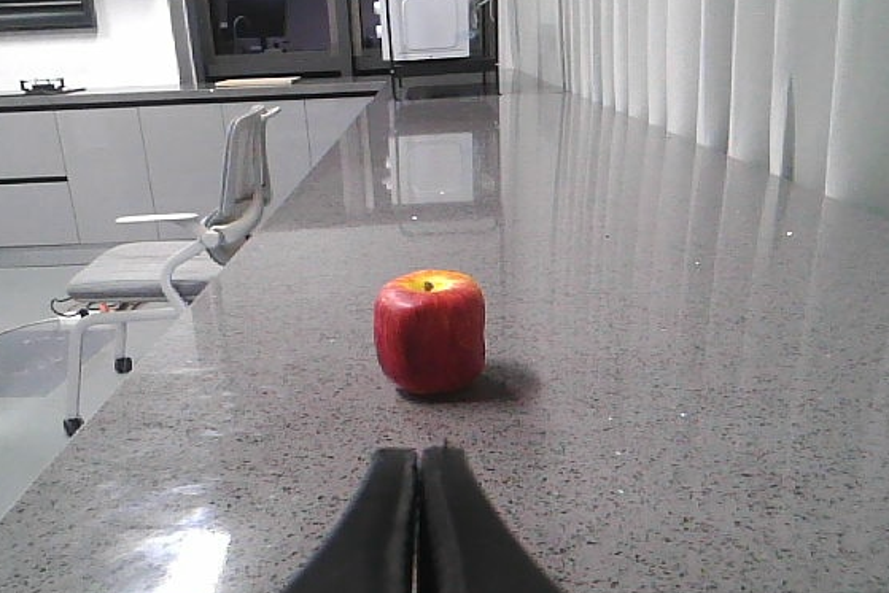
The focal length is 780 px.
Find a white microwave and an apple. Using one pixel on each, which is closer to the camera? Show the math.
White microwave: pixel (425, 19), depth ≈ 262.0 cm
Apple: pixel (430, 333), depth ≈ 43.2 cm
Comparison: 43.2 < 262.0
Closer: apple
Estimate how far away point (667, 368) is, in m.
0.481
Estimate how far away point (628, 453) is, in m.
0.385
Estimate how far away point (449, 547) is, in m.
0.091
